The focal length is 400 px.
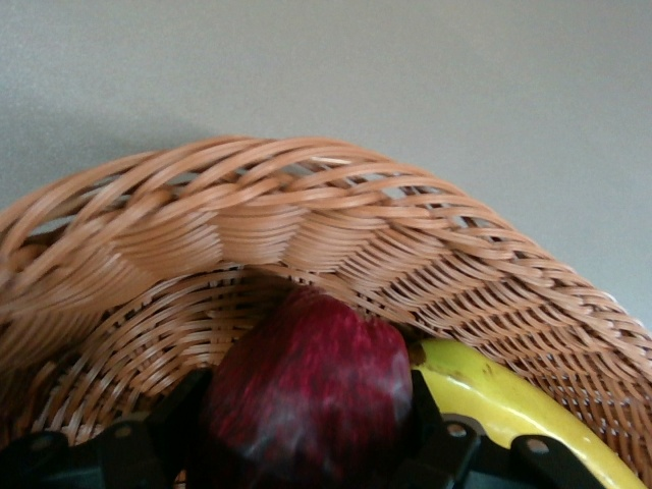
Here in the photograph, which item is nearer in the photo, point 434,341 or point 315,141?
point 315,141

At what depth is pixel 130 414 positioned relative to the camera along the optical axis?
5.79 inches

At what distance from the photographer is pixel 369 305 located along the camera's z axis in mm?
177

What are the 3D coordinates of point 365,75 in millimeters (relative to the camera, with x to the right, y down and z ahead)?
(16, -74, 169)

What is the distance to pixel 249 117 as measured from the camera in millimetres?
154

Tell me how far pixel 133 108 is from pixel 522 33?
186 mm

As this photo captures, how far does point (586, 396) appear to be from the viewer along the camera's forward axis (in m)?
0.195

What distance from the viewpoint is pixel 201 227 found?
107 millimetres

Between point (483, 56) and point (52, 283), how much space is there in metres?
0.199

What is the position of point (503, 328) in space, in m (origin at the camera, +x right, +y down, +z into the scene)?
(0.077, 0.035, 0.174)

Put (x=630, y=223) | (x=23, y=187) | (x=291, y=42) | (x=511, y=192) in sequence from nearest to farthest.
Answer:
1. (x=23, y=187)
2. (x=291, y=42)
3. (x=511, y=192)
4. (x=630, y=223)

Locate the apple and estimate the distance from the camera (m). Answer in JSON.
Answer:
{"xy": [311, 392], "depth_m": 0.109}

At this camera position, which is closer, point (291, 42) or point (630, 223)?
point (291, 42)

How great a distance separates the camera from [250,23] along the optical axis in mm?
149

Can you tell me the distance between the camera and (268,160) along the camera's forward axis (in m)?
0.100

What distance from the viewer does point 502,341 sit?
0.599 feet

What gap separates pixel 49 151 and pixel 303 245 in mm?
91

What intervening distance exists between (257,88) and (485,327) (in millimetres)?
141
